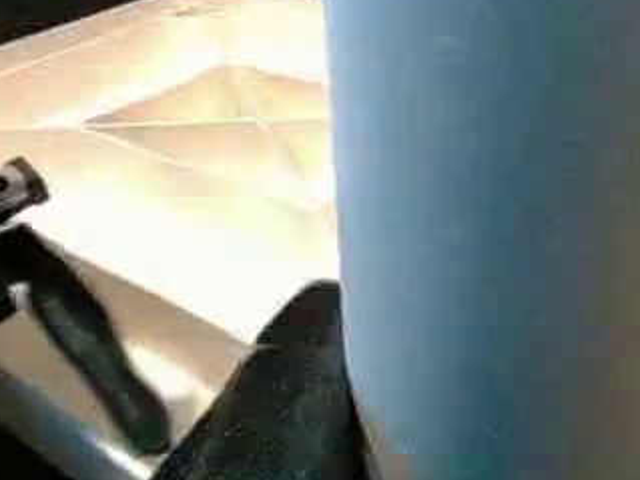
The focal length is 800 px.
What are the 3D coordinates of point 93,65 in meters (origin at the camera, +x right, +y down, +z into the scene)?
(-0.133, -0.103, 0.505)

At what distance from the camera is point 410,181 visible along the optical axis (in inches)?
2.42

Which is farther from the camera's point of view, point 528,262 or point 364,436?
point 364,436

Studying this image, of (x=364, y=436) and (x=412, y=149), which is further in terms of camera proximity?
(x=364, y=436)

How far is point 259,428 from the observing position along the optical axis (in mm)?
75

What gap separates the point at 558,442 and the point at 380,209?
0.03 meters

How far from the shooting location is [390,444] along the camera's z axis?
3.15 inches

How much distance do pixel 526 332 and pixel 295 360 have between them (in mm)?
29

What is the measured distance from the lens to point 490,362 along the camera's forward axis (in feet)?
0.22

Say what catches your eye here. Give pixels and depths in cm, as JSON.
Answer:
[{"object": "tube", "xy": [552, 141], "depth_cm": 5.4}]

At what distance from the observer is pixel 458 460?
2.92 inches

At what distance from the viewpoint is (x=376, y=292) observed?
0.234ft

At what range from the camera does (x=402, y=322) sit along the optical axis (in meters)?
0.07

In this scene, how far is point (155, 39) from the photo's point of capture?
1.742 feet

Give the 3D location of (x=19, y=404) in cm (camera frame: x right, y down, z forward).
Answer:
(-8.9, 5.0, 25.3)

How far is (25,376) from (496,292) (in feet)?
0.70

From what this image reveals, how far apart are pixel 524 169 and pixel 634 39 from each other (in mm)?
12
